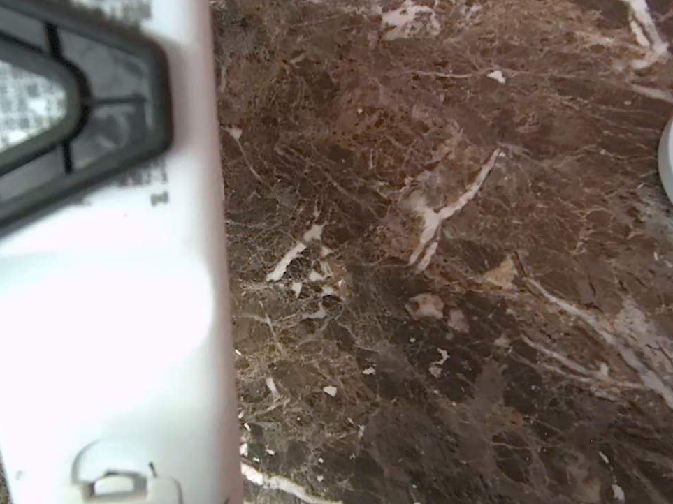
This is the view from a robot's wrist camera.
Say the depth of the surface at [483, 56]. Roughly is fine. Say it as you would aloud.
Two hundred eighty millimetres.

How far away does the surface at [93, 212] sit from the point where this was shot? Roughly is fine. Say it as you would aloud.
Sixty-six millimetres.

depth from camera for the surface at [268, 408]
Roughly is fine. Say it as you would aloud.
Two hundred twenty-one millimetres.

The surface at [381, 16] is how far from the camera? Roughly is fine. Say it as you would aloud.
Two hundred ninety-eight millimetres.

